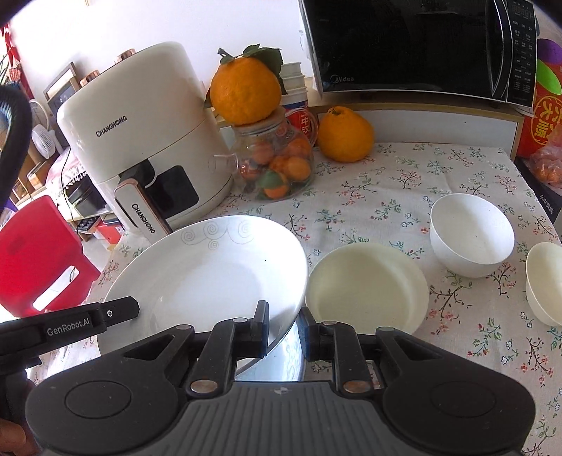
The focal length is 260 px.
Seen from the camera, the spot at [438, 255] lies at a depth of 0.25 metres.
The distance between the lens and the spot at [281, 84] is 0.35 metres.
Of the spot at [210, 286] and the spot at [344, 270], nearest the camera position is the spot at [210, 286].
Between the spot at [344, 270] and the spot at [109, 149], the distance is 0.34 metres.
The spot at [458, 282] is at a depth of 0.25 metres.
